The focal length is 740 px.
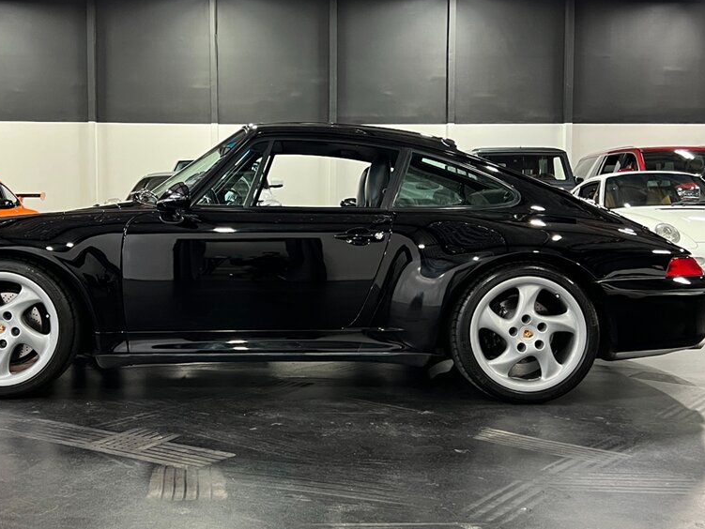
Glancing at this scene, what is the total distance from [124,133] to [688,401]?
12621 mm

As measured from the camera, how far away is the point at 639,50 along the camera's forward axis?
50.6 ft

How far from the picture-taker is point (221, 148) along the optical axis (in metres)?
3.40

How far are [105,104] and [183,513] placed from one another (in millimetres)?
13405

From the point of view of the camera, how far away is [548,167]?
407 inches

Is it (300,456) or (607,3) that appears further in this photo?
(607,3)

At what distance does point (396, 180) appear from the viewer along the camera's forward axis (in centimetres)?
340

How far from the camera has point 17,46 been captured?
1383 cm

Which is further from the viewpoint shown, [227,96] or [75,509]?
[227,96]

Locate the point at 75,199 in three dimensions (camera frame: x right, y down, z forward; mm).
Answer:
(-5500, -1296, 14153)

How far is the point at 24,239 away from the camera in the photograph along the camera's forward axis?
312 centimetres

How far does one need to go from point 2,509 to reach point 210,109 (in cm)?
1284

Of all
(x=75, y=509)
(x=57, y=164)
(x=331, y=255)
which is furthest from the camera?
(x=57, y=164)

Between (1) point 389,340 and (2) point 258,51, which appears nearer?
(1) point 389,340

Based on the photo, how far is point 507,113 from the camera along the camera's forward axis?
15.0m

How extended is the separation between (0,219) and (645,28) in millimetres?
14999

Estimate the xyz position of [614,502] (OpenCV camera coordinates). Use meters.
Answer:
(0.78, 0.71, 2.29)

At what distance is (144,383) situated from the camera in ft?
11.9

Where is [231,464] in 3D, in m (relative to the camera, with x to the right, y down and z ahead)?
(-0.42, 0.68, 2.49)

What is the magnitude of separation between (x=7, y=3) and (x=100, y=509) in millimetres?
14384

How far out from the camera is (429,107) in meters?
14.7

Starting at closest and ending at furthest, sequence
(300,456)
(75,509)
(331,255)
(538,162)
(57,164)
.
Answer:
(75,509) → (300,456) → (331,255) → (538,162) → (57,164)

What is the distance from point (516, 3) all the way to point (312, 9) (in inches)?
162
